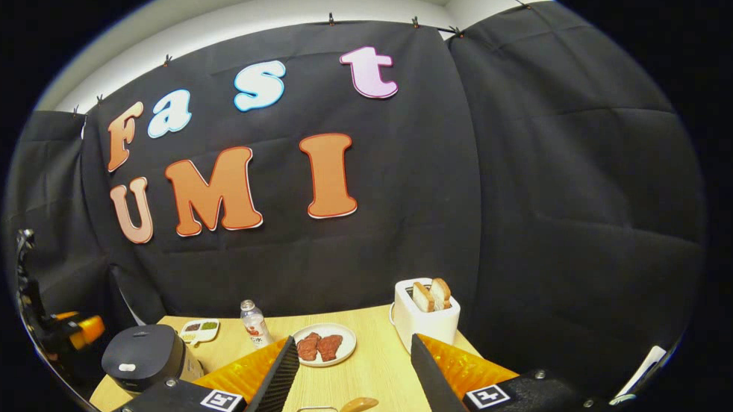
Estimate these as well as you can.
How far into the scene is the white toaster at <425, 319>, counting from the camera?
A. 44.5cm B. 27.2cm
A. 44.5cm

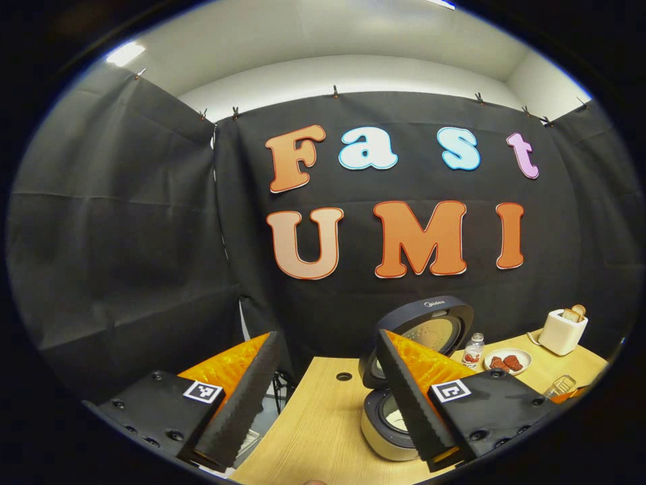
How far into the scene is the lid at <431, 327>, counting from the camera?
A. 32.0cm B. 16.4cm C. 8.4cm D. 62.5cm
A. 32.0cm

